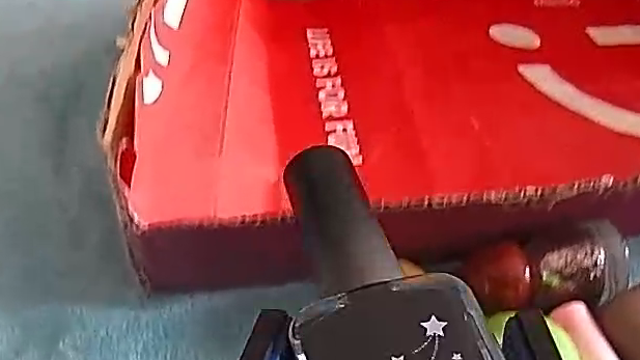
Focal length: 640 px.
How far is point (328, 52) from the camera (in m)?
0.355
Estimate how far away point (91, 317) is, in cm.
20.0
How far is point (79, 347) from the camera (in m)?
0.189
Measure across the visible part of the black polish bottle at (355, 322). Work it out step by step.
Physical size ≈ 3.2 cm
Edges: (292, 344), (466, 286)
Apparent size = √((466 - 292)² + (344 - 286)²) = 183 px
